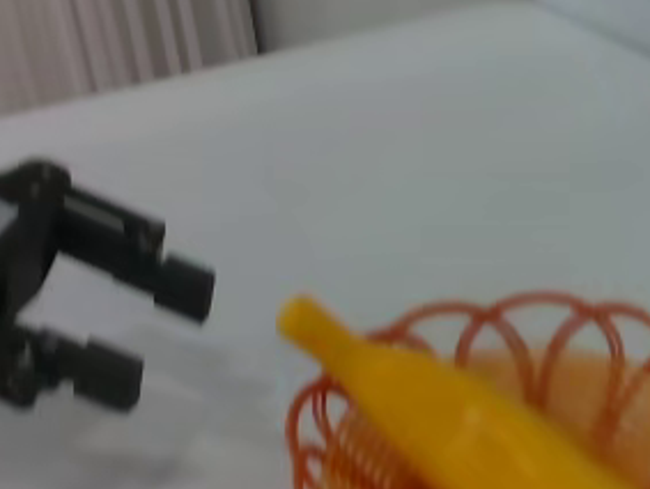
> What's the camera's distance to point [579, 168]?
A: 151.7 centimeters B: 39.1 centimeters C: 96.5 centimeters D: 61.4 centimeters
D: 61.4 centimeters
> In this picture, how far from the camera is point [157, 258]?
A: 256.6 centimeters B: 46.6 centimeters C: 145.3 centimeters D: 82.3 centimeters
B: 46.6 centimeters
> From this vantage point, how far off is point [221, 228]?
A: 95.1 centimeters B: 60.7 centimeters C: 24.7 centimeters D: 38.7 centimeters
B: 60.7 centimeters
